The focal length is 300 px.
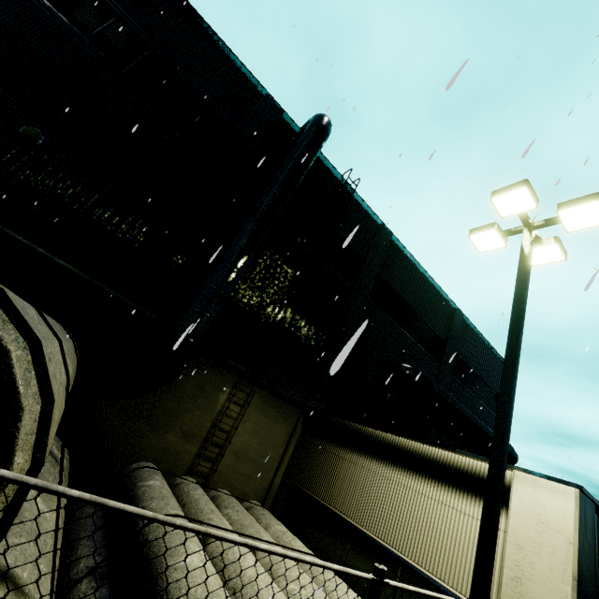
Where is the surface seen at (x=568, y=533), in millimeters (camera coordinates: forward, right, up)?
(4977, 4471, -3896)

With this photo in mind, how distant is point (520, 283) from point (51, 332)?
756 centimetres

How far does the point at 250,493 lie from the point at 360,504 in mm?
4126

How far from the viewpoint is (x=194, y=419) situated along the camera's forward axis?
9.47 meters

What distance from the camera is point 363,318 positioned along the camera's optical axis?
47.2 ft

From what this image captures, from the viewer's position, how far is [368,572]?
7121mm

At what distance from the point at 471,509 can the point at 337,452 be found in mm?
4132

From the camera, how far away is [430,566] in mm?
6234

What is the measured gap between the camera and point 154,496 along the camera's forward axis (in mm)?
5523

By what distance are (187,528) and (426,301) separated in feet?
58.7

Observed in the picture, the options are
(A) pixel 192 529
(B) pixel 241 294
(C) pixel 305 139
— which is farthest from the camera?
(C) pixel 305 139

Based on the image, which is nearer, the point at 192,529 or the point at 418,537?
the point at 192,529

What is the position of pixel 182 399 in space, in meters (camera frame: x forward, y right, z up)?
(9.35, -3.64, -3.11)

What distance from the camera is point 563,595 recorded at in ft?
15.3

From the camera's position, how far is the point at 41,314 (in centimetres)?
249

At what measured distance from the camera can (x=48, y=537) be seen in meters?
3.15

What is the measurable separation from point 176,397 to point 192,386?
0.55 metres

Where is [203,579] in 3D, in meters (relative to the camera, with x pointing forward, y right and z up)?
(3.62, -1.16, -3.39)

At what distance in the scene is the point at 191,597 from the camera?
3338 mm

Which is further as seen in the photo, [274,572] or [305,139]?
[305,139]

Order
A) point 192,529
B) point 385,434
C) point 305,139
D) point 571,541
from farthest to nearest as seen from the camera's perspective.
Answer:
point 305,139 > point 385,434 > point 571,541 > point 192,529

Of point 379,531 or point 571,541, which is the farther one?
point 379,531

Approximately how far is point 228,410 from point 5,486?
30.8ft
